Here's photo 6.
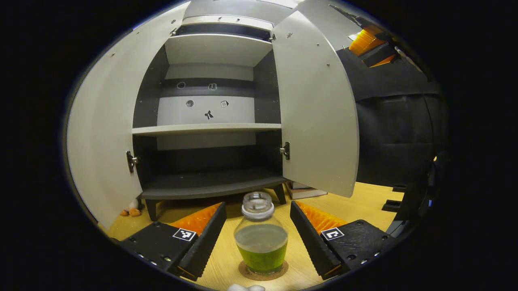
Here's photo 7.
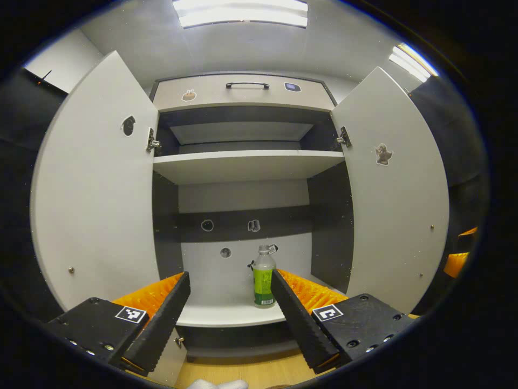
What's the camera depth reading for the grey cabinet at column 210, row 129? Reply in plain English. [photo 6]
Depth: 335 millimeters.
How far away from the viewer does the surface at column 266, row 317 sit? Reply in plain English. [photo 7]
Roughly 334 millimeters from the viewpoint.
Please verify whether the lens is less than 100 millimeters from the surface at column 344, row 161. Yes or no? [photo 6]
No
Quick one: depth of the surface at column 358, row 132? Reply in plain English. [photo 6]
The surface at column 358, row 132 sits about 200 millimeters away.
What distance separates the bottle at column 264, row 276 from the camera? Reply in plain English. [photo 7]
Depth: 373 millimeters.
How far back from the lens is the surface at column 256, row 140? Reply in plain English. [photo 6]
I'd say 638 millimeters.
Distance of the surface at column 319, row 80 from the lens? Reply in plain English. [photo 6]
Close to 253 millimeters.
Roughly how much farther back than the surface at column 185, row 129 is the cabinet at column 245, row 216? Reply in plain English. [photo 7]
Looks like 139 millimeters.
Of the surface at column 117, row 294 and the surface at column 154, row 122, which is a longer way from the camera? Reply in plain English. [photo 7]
The surface at column 154, row 122, by depth.
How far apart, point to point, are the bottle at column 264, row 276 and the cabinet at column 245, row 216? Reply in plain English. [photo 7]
Best guess: 248 millimeters.
